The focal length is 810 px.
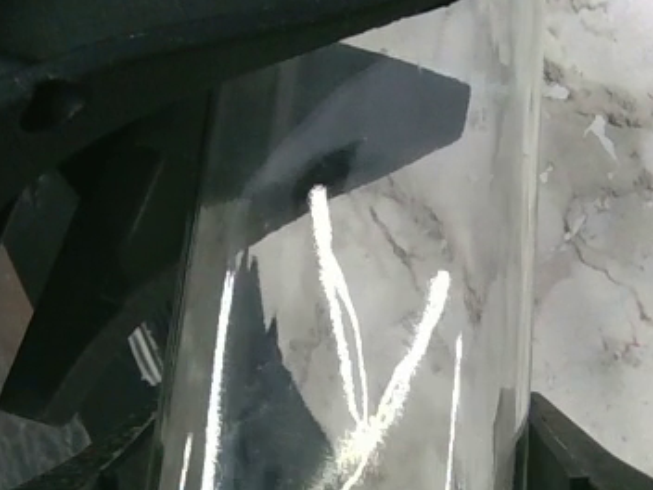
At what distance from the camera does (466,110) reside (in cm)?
13.5

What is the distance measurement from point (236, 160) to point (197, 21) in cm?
2.8

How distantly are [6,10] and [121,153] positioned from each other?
6.7 centimetres

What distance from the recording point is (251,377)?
0.390 ft

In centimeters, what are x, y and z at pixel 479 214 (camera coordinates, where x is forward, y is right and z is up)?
(12.9, 2.5, 0.5)

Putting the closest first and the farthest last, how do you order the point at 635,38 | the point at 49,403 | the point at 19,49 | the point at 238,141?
the point at 19,49, the point at 238,141, the point at 49,403, the point at 635,38

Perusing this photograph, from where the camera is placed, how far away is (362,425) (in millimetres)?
114

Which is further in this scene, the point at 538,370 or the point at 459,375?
the point at 538,370

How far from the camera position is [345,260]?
0.123 meters

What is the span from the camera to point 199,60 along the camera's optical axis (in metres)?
0.112

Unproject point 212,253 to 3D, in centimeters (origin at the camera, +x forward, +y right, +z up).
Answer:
(13.0, -1.8, -0.2)

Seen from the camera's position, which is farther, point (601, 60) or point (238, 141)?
point (601, 60)

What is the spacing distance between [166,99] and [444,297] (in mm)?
50

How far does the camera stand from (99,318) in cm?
17.2

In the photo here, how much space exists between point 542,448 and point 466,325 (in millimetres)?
22

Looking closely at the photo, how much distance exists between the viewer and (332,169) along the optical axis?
0.422 ft

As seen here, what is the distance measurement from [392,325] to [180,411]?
34mm

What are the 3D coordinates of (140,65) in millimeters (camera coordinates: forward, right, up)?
(108, -24, 23)

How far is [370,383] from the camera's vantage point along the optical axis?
0.117 m

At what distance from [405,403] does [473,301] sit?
0.066ft

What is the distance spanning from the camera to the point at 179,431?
0.119m

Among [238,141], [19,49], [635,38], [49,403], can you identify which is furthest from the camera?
[635,38]
